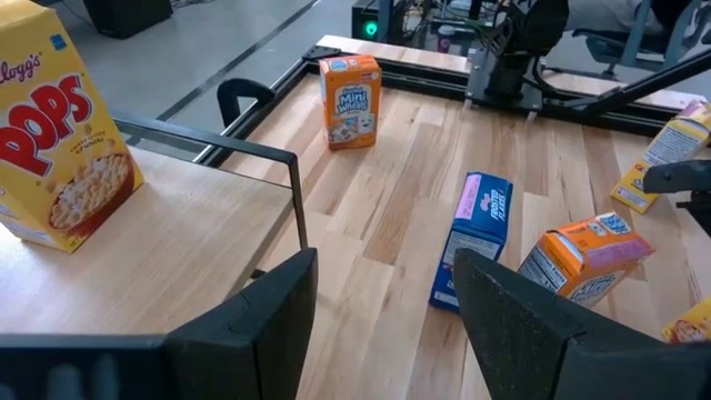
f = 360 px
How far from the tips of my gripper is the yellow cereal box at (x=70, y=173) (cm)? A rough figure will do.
21
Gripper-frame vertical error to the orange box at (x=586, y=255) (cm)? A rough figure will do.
down by 7
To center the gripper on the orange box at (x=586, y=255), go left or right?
right
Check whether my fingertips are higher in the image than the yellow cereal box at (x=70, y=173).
no
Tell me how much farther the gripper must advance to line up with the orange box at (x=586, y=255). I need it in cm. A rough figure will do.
13
